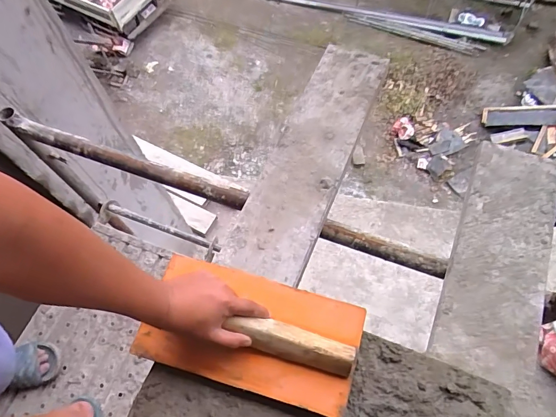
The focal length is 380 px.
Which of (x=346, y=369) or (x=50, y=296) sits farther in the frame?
(x=346, y=369)

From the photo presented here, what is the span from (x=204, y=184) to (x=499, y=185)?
59.0 centimetres

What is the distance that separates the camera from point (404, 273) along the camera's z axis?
88.42 inches

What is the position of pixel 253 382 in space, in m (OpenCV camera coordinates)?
(-0.035, 0.250, 0.552)

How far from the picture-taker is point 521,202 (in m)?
0.716

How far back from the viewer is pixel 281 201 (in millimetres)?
739

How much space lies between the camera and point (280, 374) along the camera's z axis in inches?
21.75

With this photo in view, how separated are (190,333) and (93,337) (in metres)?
0.699

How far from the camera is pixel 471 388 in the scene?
21.90 inches

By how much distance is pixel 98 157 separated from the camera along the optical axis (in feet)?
2.858

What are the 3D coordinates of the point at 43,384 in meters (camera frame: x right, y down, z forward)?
(-0.630, 0.473, 1.036)

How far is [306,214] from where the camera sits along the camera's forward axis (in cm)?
72.0

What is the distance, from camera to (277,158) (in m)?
0.777

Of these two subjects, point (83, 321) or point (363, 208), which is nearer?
point (83, 321)

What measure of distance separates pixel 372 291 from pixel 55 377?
1.684 meters

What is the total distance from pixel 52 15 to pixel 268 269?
974 mm

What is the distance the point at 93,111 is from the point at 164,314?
1.076 metres

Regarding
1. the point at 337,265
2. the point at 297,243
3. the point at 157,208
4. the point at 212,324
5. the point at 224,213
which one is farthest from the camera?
the point at 224,213

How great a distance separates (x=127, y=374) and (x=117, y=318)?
152 millimetres

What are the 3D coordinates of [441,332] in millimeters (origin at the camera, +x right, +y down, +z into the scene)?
(263, 200, 618)

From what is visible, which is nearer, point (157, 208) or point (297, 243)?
point (297, 243)

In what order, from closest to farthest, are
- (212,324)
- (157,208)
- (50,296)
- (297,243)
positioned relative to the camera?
(50,296) < (212,324) < (297,243) < (157,208)

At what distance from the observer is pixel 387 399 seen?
0.550 meters
